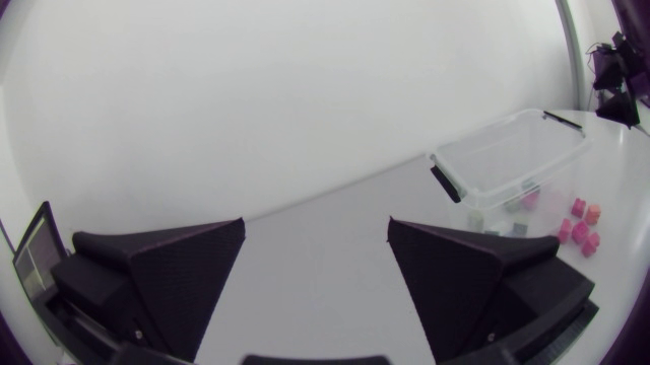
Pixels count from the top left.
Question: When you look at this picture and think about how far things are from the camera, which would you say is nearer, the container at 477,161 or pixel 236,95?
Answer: The container at 477,161.

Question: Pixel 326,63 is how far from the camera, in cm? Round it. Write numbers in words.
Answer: Fifty-nine centimetres.

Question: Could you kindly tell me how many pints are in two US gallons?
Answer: 16 US pints

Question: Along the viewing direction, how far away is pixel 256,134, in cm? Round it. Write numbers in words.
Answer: Sixty-five centimetres.

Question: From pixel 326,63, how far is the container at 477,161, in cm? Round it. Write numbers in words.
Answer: Forty-five centimetres.

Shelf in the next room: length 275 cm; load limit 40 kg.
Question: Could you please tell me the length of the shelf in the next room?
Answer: 275 cm

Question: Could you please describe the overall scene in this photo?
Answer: Two dark gripper fingers reach in from either side over a pale, smooth surface with a plain white wall behind it. On the right there is a clear plastic container with black clips, with several small pink, reddish and greyish pieces near it. A dark-framed screen-like object is partly visible at the left edge.

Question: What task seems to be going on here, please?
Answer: The gripper seems to be getting ready to pick up or sort the small colourful pieces near the clear container.

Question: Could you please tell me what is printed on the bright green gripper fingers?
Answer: The gripper fingers are black, not green.

